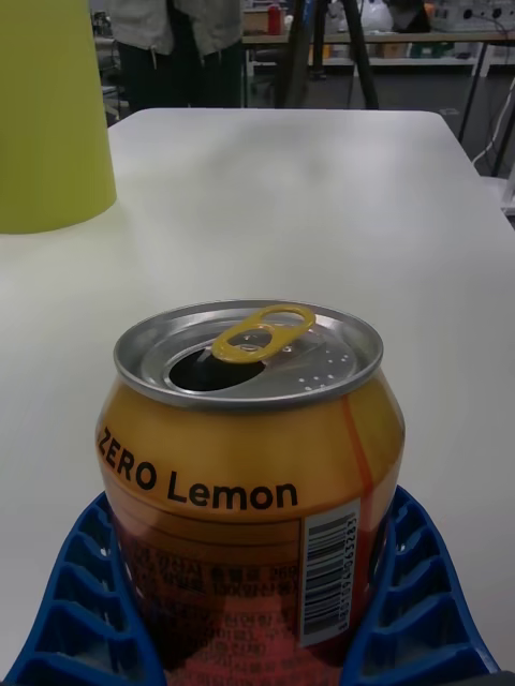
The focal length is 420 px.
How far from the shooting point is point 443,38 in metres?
2.04

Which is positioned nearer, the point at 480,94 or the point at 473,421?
the point at 473,421

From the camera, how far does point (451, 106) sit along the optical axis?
3.45m

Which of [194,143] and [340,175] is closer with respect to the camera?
[340,175]

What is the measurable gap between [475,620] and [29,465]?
0.22 m

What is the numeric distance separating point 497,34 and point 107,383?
2.62 meters

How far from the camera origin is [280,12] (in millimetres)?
2038

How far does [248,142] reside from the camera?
2.251 feet

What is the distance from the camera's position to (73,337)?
0.31m

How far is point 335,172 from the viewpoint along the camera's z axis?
560mm

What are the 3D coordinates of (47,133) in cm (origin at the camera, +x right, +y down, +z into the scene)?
(-19.6, -20.0, 39.3)

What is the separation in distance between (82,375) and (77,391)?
0.01 meters

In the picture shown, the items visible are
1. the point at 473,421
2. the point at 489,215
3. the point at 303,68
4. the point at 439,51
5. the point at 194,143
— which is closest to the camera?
the point at 473,421

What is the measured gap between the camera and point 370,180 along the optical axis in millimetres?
534

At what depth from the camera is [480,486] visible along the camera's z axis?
8.12 inches

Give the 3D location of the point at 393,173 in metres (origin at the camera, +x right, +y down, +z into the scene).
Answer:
(0.181, -0.227, 0.552)

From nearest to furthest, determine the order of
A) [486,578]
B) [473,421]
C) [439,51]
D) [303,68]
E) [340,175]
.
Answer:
[486,578] → [473,421] → [340,175] → [303,68] → [439,51]

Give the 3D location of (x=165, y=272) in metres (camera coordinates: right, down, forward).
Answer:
(-0.080, -0.064, 0.374)

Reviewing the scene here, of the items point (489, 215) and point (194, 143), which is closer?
point (489, 215)

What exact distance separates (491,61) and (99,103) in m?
4.27

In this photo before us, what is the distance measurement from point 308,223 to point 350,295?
0.455 ft

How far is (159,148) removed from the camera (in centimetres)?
67.4
